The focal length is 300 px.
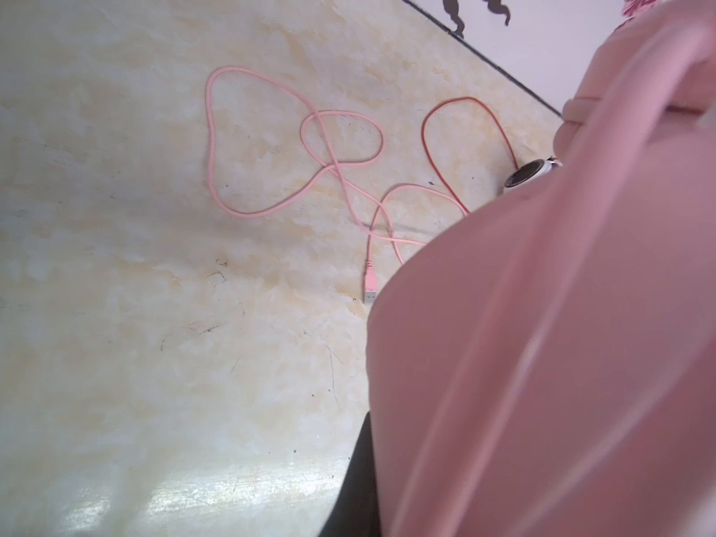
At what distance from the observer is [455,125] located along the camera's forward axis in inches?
18.92

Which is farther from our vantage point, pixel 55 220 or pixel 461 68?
pixel 461 68

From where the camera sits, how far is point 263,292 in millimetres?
318

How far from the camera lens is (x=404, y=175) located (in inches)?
16.45

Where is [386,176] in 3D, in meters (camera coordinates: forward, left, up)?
(0.405, -0.042, 0.119)

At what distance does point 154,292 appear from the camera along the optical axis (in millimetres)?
282

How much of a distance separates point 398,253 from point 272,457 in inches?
9.63

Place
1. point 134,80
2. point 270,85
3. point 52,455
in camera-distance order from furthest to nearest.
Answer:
point 270,85, point 134,80, point 52,455

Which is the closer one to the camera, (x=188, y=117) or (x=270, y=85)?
(x=188, y=117)

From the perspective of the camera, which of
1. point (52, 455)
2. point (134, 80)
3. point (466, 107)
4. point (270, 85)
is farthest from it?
point (466, 107)

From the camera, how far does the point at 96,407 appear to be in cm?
25.7

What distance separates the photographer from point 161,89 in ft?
1.015

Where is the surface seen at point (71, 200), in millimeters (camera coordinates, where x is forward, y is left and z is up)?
(269, 232, 53)

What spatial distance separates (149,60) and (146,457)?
13.19 inches

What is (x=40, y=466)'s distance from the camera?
0.792ft

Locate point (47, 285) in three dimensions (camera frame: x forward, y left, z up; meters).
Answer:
(0.256, 0.234, -0.011)

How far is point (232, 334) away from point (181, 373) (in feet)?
0.154

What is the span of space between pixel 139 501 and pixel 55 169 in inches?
10.05

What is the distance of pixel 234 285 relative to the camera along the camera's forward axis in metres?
0.308

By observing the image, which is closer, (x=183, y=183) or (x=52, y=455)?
(x=52, y=455)

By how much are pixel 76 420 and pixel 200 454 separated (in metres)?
0.090

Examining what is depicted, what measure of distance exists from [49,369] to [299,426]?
19.6cm

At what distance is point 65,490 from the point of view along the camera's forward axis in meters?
0.244
